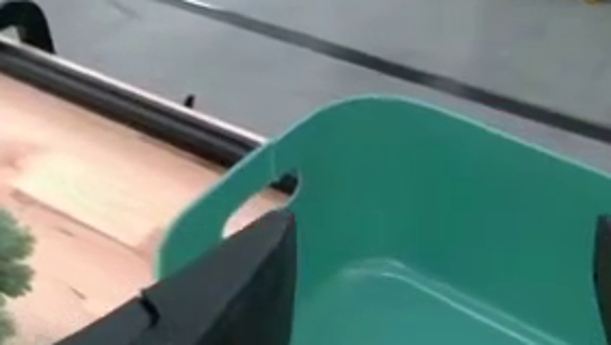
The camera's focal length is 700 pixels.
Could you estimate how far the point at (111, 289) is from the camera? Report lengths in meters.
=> 0.463m
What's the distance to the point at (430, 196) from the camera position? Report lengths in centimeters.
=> 41.7cm
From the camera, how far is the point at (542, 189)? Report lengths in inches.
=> 14.6in
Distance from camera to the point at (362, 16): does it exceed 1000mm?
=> Yes
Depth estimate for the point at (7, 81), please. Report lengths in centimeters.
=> 64.7cm
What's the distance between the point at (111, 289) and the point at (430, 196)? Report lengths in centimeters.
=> 20.8cm
